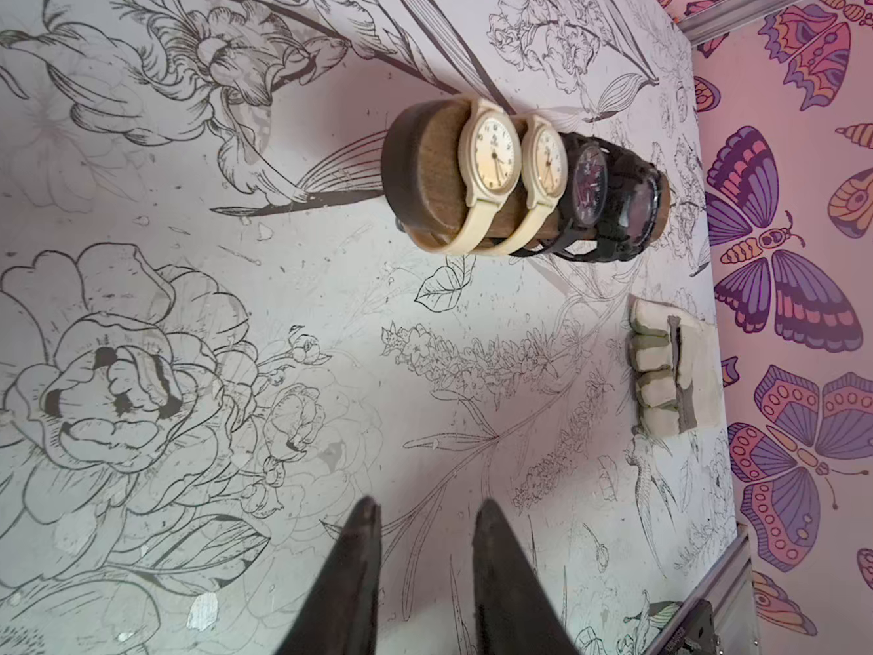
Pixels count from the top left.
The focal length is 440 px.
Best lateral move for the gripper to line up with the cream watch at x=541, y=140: right.
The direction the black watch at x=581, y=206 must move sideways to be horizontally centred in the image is left.
